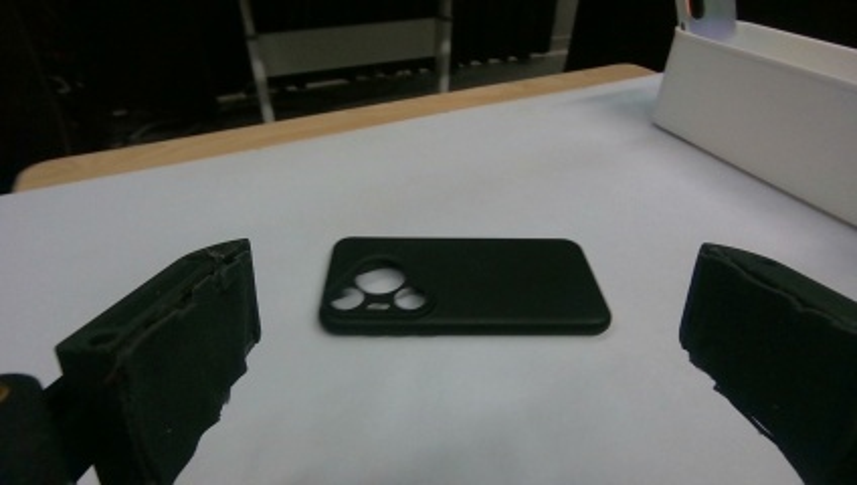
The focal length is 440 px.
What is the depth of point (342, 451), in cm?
19.2
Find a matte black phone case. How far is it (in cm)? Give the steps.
Position in the image: (498, 285)
Edge pixels: (326, 286), (597, 286)
Span in pixels = 597 - 326 = 271 px
True span ≈ 15.9 cm
Depth = focal length · true span / span in pixels = 440 · 15.9 / 271 = 25.8 cm
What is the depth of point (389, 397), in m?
0.21
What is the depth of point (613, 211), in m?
0.34
